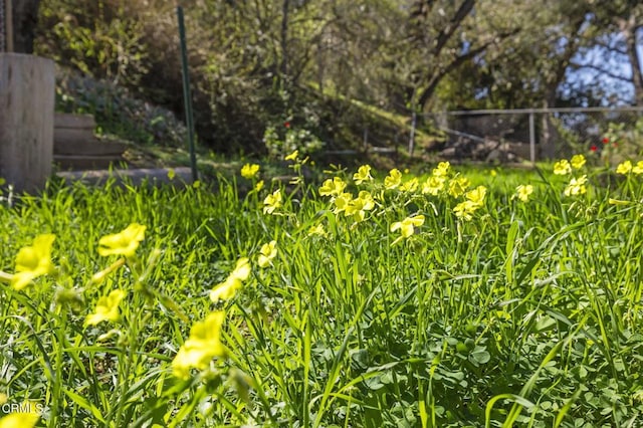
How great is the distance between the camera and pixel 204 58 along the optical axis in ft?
25.3

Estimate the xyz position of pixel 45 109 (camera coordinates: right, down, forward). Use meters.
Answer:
(-1.86, -0.71, 3.86)

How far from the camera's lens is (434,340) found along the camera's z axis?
4.00 feet

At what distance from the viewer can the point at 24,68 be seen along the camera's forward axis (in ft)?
12.1

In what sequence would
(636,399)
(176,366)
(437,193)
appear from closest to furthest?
(176,366)
(636,399)
(437,193)

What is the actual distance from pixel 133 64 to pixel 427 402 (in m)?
7.61

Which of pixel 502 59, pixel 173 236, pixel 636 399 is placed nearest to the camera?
pixel 636 399

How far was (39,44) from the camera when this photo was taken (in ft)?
25.5

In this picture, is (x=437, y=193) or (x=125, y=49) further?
(x=125, y=49)

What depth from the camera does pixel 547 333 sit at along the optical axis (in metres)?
1.36

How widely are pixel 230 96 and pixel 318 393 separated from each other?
700 centimetres

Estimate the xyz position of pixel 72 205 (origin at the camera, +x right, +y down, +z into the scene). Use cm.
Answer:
(-131, -5, 304)

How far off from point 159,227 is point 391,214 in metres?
1.21

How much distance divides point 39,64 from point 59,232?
6.05 ft

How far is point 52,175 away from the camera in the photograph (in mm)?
4129

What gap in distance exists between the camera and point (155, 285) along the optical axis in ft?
6.11

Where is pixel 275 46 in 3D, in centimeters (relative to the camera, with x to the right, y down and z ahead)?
(-62, -229, 784)

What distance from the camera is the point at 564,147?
10.3 metres

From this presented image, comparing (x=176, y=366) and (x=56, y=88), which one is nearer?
(x=176, y=366)

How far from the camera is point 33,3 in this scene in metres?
6.20

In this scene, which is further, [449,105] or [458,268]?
[449,105]

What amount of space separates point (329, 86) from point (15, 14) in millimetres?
4372

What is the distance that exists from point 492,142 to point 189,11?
22.2 ft
